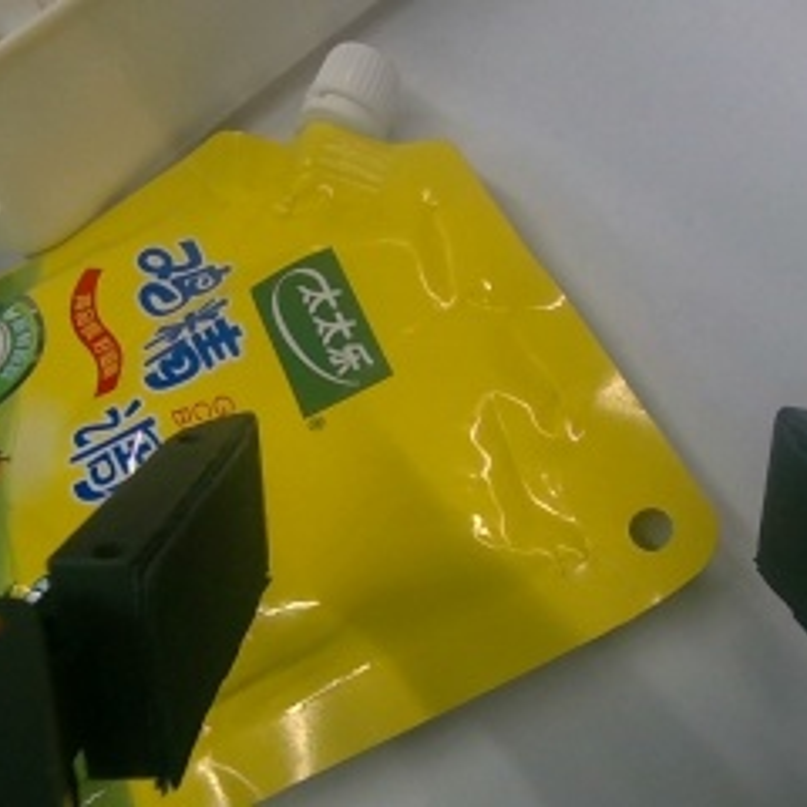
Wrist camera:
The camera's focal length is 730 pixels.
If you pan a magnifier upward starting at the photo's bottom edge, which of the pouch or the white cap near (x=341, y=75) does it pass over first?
The pouch.
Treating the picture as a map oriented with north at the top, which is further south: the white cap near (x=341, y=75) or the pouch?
The pouch.
